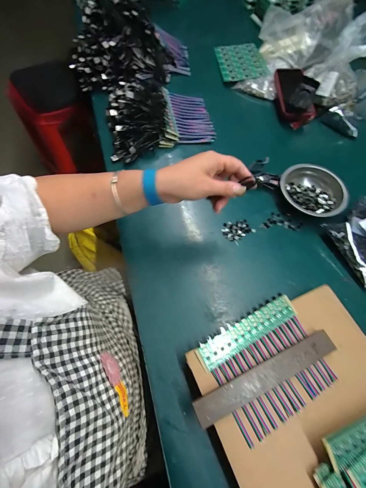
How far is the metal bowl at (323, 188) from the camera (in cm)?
48.6
